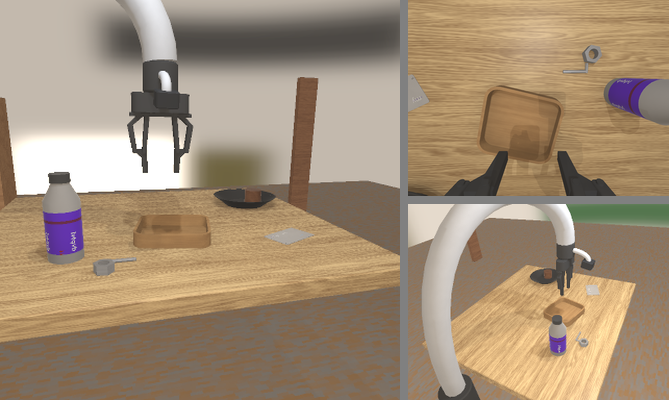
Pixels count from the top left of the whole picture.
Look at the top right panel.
The picture puts the bottle at a depth of 150 mm.
For the TCP to aim directly at the bottle, the required in-plane correction is 129 mm to the right and 46 mm up.
